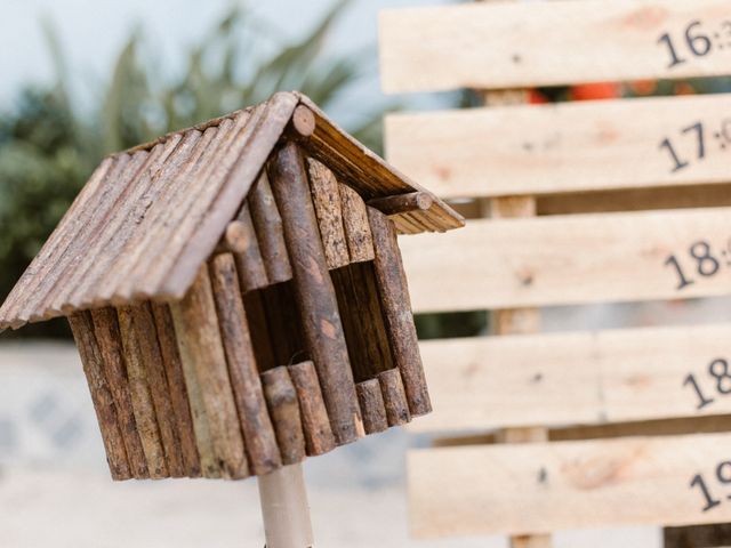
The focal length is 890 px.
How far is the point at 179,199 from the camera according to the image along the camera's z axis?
3.86 ft

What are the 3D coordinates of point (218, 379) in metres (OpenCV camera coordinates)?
(-0.19, 0.13, 1.13)

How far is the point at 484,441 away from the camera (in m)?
2.24

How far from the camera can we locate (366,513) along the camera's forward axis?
14.3 feet

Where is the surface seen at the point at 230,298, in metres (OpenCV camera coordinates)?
(-0.17, 0.03, 1.13)

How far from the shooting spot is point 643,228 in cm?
206

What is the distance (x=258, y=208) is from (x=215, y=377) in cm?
23

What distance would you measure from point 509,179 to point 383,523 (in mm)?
2567

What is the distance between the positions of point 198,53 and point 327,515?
2.95 meters

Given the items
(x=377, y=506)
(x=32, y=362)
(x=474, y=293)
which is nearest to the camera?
(x=474, y=293)

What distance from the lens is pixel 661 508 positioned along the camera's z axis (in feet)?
6.81

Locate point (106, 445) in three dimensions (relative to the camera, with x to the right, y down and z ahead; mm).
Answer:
(-386, 256, 1329)

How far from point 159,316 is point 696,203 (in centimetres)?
163

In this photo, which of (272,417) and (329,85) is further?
(329,85)

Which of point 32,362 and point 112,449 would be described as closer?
point 112,449

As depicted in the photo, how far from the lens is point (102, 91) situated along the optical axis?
5.94 metres

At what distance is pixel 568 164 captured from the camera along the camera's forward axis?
2.06 m

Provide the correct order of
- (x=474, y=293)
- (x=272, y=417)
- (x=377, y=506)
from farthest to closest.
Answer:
(x=377, y=506)
(x=474, y=293)
(x=272, y=417)

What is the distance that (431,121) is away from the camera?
204 cm

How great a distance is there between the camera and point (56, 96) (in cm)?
630

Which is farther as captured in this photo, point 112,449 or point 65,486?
point 65,486

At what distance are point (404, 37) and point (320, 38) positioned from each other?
3.58 meters

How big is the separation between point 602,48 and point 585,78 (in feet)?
0.25
